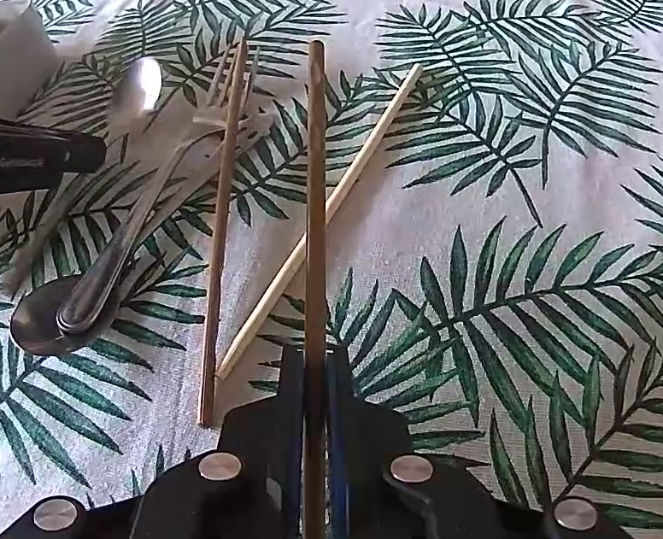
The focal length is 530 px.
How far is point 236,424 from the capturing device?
0.314 ft

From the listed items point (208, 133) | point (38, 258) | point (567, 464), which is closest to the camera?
point (567, 464)

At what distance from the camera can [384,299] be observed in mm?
201

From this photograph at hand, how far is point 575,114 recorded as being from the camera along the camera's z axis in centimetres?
24.7

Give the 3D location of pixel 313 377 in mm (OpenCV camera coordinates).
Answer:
(-4, 25, 119)

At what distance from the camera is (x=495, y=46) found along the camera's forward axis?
11.17 inches

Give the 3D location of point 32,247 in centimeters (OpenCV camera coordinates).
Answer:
(-14.7, -0.9, 23.0)

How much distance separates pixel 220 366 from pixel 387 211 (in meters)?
0.095

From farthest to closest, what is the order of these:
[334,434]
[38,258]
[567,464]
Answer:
[38,258] > [567,464] > [334,434]

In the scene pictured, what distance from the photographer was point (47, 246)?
229 mm

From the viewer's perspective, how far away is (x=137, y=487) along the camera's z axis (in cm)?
16.6

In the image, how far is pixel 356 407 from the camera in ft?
0.329

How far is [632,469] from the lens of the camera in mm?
154

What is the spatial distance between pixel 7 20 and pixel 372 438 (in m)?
0.388

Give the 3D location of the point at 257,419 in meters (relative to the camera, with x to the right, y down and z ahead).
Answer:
(-0.014, 0.029, 0.097)

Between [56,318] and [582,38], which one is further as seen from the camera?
[582,38]

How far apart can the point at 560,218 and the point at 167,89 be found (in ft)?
0.740

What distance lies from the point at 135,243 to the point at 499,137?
0.178 metres

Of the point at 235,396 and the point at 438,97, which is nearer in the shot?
the point at 235,396

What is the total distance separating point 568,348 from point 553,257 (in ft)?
0.133

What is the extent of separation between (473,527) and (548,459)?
4.28 inches

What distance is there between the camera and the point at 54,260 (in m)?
0.224

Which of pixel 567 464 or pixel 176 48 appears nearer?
pixel 567 464
